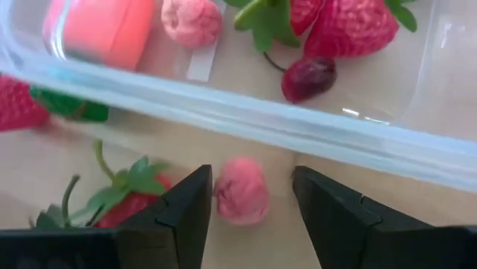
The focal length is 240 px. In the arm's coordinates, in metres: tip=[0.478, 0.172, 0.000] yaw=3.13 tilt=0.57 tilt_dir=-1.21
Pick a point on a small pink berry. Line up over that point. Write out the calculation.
Small pink berry: pixel (242, 190)
Where the gripper would land: (261, 176)
Gap right in the picture ~ -0.008 m
Gap up in the picture ~ -0.006 m
Picture right, in the arm's axes = (cos(yaw), sin(yaw)) = (cos(3.13), sin(3.13)) = (-1.000, 0.012)
Picture up, in the arm's axes = (-sin(yaw), cos(yaw)) = (-0.012, -1.000)
Move = gap right * picture right + gap up * picture up = -0.008 * (-1.000, 0.012) + (-0.006) * (-0.012, -1.000) = (0.008, 0.006) m
New position = tip + move = (0.478, 0.172) + (0.008, 0.006) = (0.486, 0.178) m
Length of the move = sqrt(0.008**2 + 0.006**2) = 0.010 m
Lined up already (within 0.02 m)? 0.010 < 0.02, so yes
